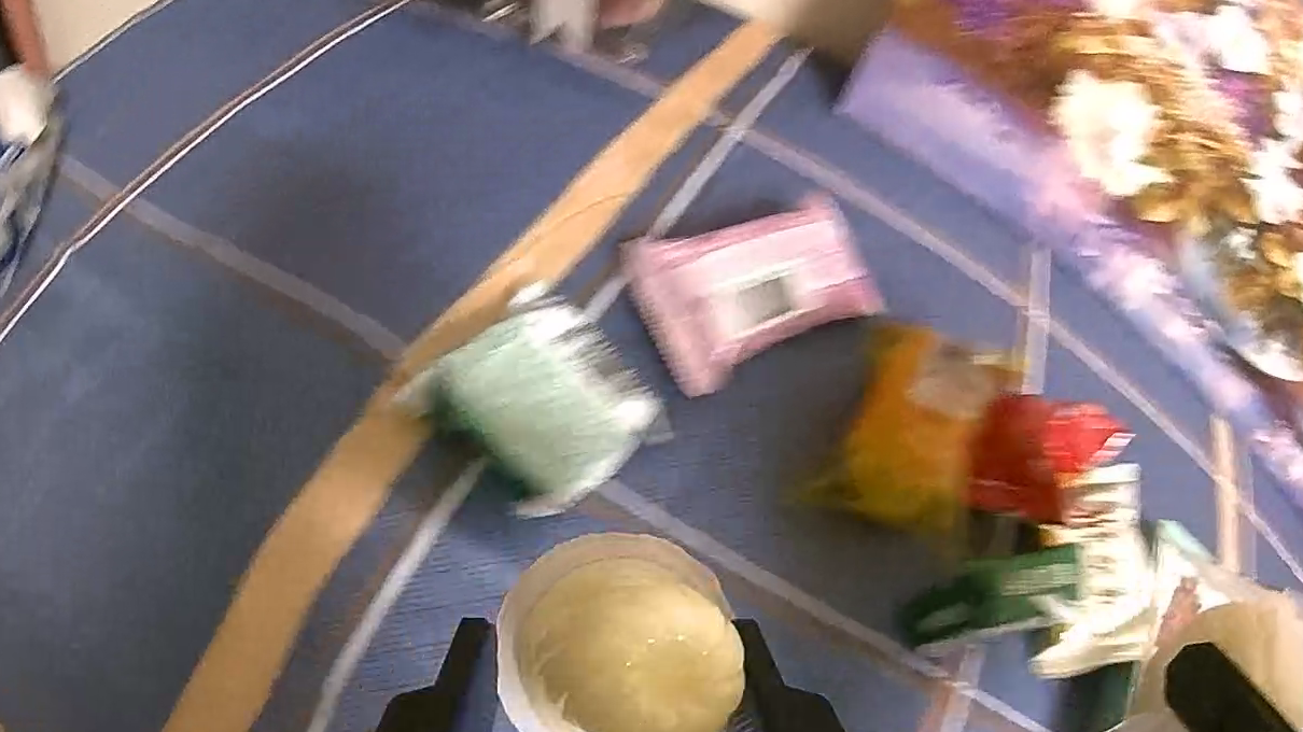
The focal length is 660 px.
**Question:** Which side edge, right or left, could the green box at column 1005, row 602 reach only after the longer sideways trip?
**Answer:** left

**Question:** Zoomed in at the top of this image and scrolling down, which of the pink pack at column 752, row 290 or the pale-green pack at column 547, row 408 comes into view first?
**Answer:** the pink pack

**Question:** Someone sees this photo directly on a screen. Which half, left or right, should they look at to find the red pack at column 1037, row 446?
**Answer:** right

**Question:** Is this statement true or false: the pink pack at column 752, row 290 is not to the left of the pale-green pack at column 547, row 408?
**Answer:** true

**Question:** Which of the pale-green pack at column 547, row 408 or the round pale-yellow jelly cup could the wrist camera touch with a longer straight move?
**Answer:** the pale-green pack

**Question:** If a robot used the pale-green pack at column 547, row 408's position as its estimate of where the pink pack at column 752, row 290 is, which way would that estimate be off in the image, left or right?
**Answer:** left

